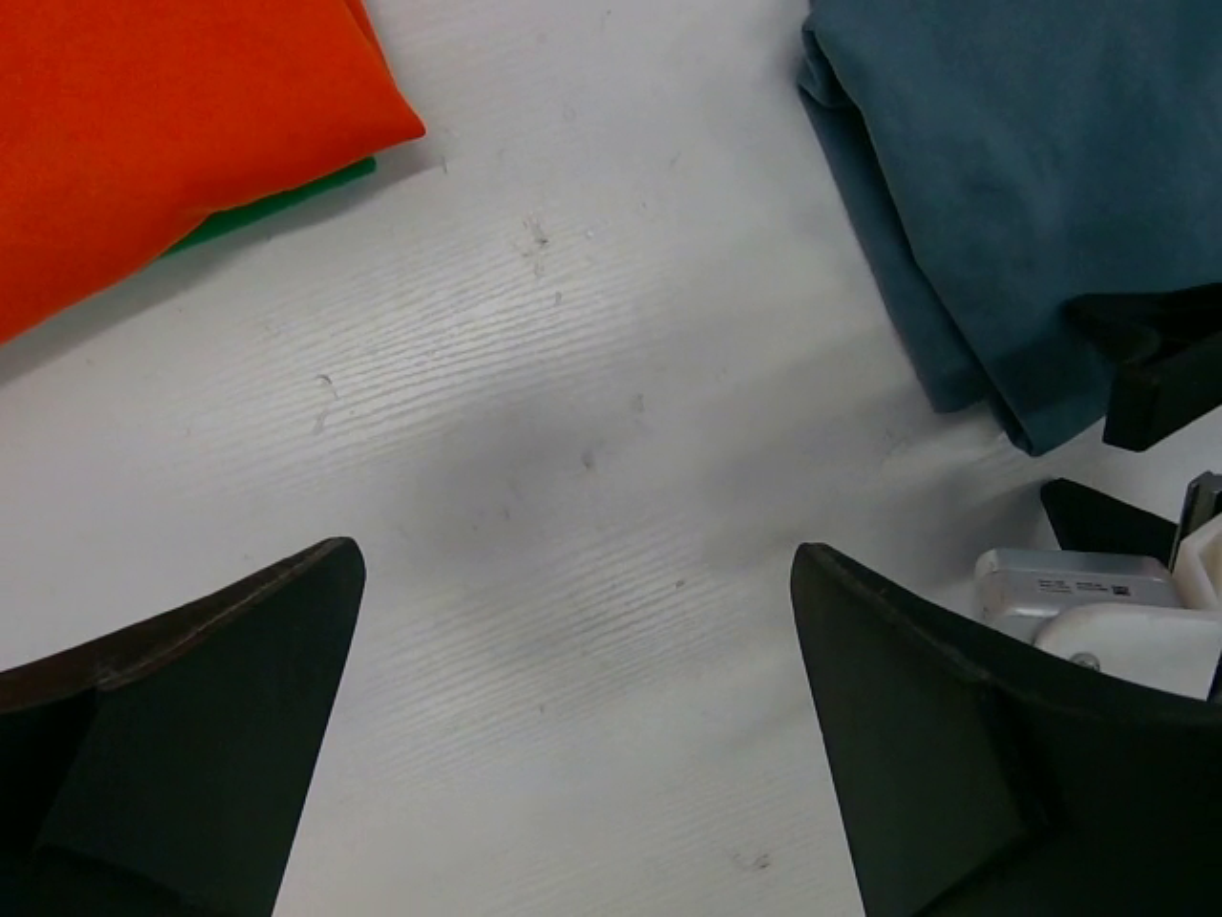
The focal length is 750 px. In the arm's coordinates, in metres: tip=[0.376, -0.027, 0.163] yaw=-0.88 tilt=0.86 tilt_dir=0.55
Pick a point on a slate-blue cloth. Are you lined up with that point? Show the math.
Slate-blue cloth: at (1024, 148)
Where the gripper would land if lowered vertically: (532, 500)
Gap right in the picture ≈ 0.179 m
Gap up in the picture ≈ 0.133 m
Picture right, in the arm's axes = (cos(yaw), sin(yaw)) = (cos(-0.88), sin(-0.88)) = (0.637, -0.771)
Picture up, in the arm's axes = (-sin(yaw), cos(yaw)) = (0.771, 0.637)
Move = gap right · picture right + gap up · picture up = 0.179 · (0.637, -0.771) + 0.133 · (0.771, 0.637) = (0.217, -0.053) m
Goal = tip + move = (0.376, -0.027) + (0.217, -0.053) = (0.593, -0.080) m
Distance to move = √(0.217² + (-0.053)²) = 0.223 m
Lined up (within 0.02 m)? 0.223 ≥ 0.02, so no
